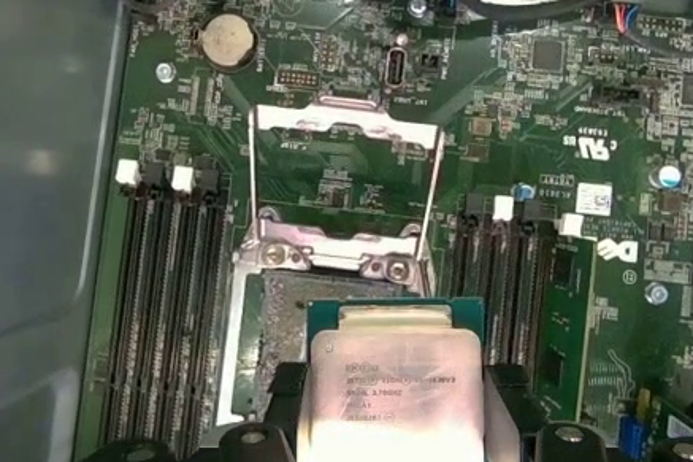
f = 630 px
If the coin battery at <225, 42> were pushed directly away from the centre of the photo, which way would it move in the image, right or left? left
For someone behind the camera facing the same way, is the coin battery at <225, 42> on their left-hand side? yes
